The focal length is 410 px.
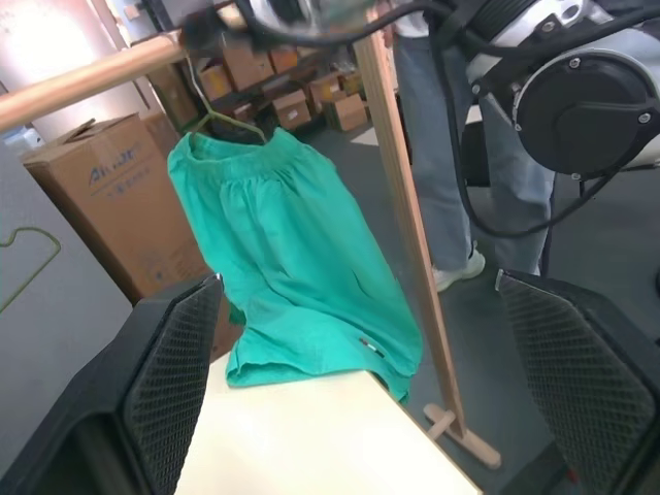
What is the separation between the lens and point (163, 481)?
69 mm

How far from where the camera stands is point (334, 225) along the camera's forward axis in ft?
1.413

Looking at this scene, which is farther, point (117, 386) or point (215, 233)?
point (215, 233)

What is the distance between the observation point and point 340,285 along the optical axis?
0.465 meters

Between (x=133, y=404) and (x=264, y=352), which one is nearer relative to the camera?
(x=133, y=404)

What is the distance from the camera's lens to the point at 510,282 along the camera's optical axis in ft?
0.334

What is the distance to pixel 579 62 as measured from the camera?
0.214 m

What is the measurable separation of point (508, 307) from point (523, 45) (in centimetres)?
20.1

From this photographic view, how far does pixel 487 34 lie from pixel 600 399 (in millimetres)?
238

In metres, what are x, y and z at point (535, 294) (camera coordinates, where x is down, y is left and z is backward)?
(0.009, -0.045, -0.089)

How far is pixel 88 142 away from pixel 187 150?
82.1 centimetres

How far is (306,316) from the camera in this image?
0.448 meters

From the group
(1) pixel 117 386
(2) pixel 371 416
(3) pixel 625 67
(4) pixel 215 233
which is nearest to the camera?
(1) pixel 117 386

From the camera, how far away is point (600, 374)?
0.069 meters

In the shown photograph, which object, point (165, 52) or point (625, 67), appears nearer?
point (625, 67)

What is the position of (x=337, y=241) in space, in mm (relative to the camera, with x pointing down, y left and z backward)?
(-10, -6, -437)

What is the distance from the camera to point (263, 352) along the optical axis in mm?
426

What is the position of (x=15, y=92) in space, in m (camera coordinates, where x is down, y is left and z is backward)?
(-0.140, 0.277, -0.353)

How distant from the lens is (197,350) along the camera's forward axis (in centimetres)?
8.6

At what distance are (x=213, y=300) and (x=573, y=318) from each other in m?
0.078

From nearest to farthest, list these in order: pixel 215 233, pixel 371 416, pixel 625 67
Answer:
pixel 625 67, pixel 371 416, pixel 215 233

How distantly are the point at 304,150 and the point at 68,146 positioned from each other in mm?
974
